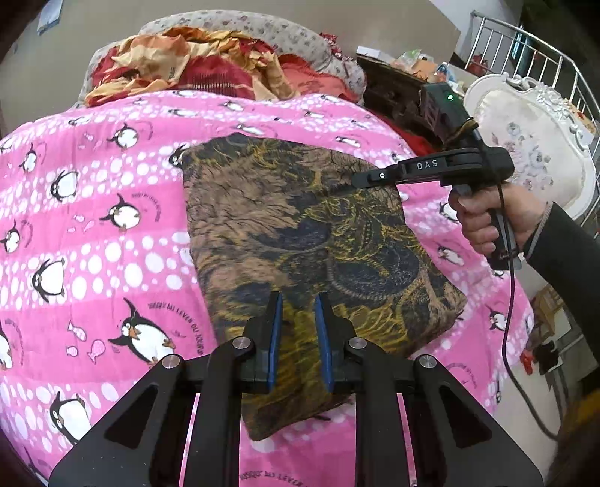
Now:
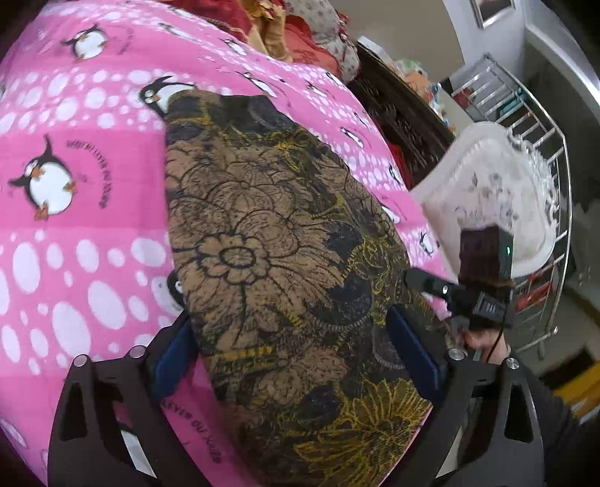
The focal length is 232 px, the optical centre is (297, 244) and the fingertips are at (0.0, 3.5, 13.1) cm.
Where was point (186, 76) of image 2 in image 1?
[194, 142]
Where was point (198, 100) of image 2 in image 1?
[191, 153]
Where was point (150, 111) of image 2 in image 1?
[177, 168]
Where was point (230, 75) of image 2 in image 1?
[225, 131]
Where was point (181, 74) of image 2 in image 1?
[191, 141]
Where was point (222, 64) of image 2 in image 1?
[219, 125]
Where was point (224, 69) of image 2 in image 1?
[220, 129]
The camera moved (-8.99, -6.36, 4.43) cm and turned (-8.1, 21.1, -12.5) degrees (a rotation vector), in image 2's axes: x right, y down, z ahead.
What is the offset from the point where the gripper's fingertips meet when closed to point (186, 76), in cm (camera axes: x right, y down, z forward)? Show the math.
Same point in image 1: (194, 142)
Lens distortion: too large to triangulate
Estimated depth ≈ 13.6 cm
Right of the camera ≈ -9.1 cm
Down from the camera ≈ -13.7 cm
Offset = (right, down, depth) − fingertips = (-9.1, -13.7, 13.6) − (0.0, 3.5, 13.1) = (-9.1, -17.2, 0.5) cm
Would the fingertips close on that exact spot? no
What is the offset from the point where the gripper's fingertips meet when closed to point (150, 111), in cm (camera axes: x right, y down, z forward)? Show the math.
Same point in image 1: (177, 168)
Lens distortion: too large to triangulate
Estimated depth ≈ 11.4 cm
Right of the camera ≈ -9.9 cm
Down from the camera ≈ -9.0 cm
Offset = (right, down, depth) − fingertips = (-9.9, -9.0, 11.4) − (0.0, 3.5, 13.1) = (-9.9, -12.5, -1.7) cm
Would the fingertips close on that exact spot? no
